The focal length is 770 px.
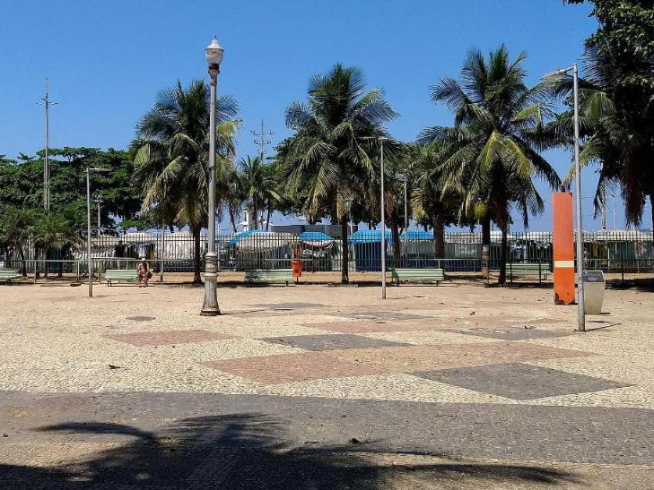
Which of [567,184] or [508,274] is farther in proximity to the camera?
[508,274]

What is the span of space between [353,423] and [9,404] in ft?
11.6

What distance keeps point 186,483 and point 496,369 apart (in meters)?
6.00

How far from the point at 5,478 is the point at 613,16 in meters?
26.0

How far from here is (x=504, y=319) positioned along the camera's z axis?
698 inches

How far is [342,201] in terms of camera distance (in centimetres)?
3329

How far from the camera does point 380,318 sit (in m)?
17.7

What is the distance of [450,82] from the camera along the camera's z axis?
32.8m

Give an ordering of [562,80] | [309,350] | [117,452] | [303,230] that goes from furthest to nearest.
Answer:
[303,230], [562,80], [309,350], [117,452]

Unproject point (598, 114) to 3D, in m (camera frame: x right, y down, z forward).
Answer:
(9.94, -4.82, 28.65)

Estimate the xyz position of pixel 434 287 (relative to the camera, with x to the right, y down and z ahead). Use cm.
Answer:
(439, 175, 3205)

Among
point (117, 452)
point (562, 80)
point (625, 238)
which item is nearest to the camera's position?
point (117, 452)

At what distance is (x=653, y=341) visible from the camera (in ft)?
44.6

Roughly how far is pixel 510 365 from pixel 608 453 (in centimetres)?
440

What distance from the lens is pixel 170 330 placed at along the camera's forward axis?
14.8 metres

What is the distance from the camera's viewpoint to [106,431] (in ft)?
22.0

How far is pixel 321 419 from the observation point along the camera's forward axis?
7236 mm

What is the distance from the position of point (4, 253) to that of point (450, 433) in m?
44.0

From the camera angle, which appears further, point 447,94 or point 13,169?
point 13,169

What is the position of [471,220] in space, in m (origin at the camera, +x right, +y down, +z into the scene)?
(10.11, -1.73, 54.78)

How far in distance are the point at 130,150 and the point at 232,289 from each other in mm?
10363

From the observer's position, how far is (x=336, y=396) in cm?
835

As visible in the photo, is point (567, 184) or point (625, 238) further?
point (625, 238)
